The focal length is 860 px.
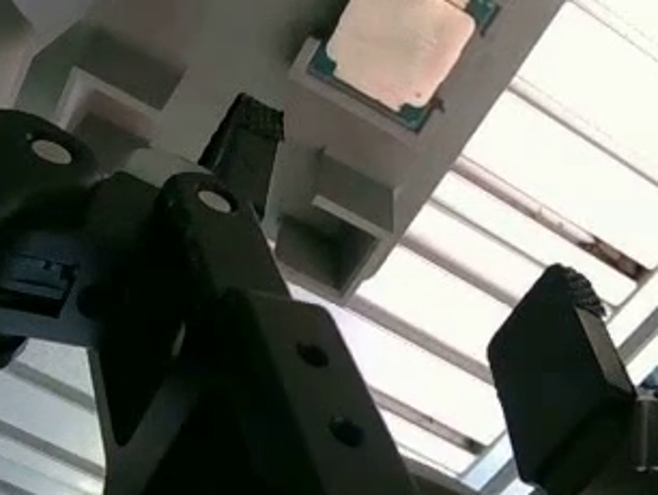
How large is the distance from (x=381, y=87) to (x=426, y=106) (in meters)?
0.019

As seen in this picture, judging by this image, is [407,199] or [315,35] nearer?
[315,35]

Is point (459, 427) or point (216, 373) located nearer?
point (216, 373)

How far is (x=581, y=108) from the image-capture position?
1.089 feet

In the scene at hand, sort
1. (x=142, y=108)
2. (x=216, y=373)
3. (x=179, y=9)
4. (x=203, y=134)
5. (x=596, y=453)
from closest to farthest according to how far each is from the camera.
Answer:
(x=216, y=373) → (x=596, y=453) → (x=142, y=108) → (x=179, y=9) → (x=203, y=134)

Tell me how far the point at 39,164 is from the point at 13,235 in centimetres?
1.1

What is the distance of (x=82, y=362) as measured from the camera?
0.406m

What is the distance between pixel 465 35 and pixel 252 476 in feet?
0.806

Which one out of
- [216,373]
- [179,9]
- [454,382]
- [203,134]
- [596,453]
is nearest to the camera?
[216,373]

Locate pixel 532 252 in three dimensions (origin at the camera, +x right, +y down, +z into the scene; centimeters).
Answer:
(8.8, 0.2, 36.5)

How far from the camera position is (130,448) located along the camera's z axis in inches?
4.07

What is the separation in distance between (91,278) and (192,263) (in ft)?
0.051

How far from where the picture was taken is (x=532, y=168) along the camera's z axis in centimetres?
34.5

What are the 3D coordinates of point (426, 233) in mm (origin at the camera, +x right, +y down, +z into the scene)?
(42, -6, 362)

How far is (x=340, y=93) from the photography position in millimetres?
315

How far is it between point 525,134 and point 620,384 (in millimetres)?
222

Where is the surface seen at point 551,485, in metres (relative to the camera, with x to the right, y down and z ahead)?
(0.034, 0.036, 0.128)

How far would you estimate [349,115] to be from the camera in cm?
33.1

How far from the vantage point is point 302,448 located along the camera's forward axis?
7.5 centimetres

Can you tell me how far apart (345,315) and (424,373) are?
0.050 m

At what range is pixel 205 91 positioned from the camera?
329 mm

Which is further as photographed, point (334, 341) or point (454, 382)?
point (454, 382)

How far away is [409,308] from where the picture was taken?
0.381 m
